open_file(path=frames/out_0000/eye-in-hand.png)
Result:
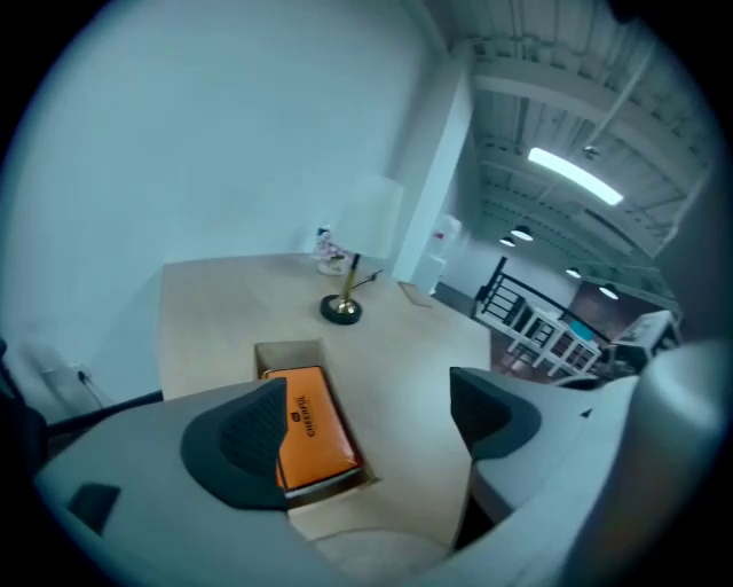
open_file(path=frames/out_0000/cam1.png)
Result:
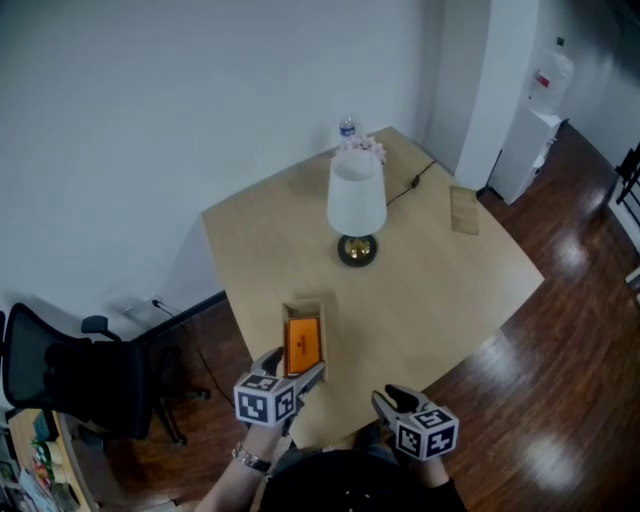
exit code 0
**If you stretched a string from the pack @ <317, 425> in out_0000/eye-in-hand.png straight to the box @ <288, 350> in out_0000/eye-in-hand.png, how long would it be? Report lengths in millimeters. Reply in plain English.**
Roughly 130 millimetres in a straight line.

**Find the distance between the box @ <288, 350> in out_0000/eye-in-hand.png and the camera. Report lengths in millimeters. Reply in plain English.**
Roughly 252 millimetres from the viewpoint.

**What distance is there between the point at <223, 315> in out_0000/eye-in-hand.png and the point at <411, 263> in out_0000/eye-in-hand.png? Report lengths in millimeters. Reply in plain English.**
About 1470 millimetres apart.

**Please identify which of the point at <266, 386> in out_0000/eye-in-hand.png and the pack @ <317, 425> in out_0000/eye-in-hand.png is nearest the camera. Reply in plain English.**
The closer one is the point at <266, 386> in out_0000/eye-in-hand.png.

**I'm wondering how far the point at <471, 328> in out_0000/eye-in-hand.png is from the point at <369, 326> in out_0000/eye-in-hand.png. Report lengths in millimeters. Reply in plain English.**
Roughly 520 millimetres in a straight line.

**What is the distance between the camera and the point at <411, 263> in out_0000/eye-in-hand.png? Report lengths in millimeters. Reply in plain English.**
Roughly 1559 millimetres.

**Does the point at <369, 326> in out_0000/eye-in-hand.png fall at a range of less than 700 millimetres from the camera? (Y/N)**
Y.

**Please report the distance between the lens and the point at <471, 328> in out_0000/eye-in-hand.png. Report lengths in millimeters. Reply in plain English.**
Roughly 714 millimetres.

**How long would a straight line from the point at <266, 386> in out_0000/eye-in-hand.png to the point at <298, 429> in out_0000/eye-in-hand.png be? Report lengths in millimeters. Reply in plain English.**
Straight line: 140 millimetres.

